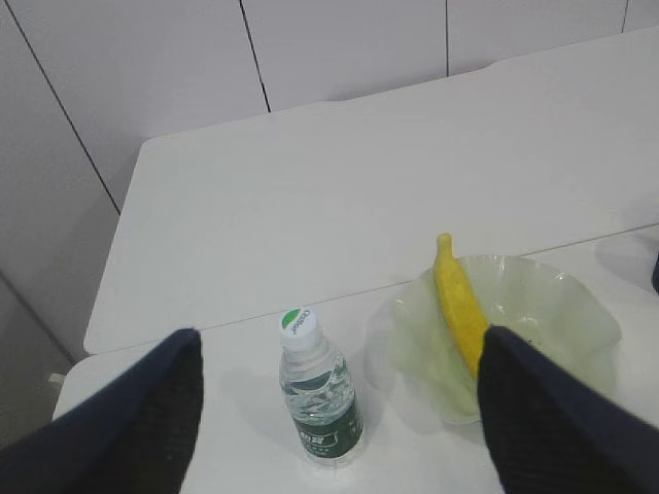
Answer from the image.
nearest to cam (the point at x=343, y=240|the point at x=639, y=46) ... the point at x=343, y=240
distance from camera to the point at x=440, y=179 ... 82 cm
the point at x=534, y=247 distance from lens ... 66 cm
